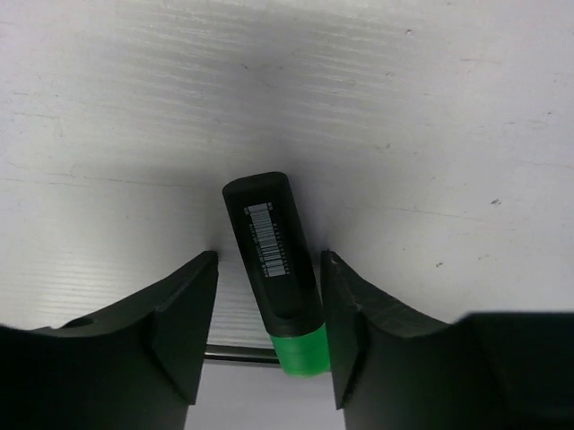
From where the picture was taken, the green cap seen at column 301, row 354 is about sixteen centimetres away.
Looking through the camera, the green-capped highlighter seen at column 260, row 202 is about twelve centimetres away.
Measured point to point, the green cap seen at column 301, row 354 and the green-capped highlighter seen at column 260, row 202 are eight centimetres apart.
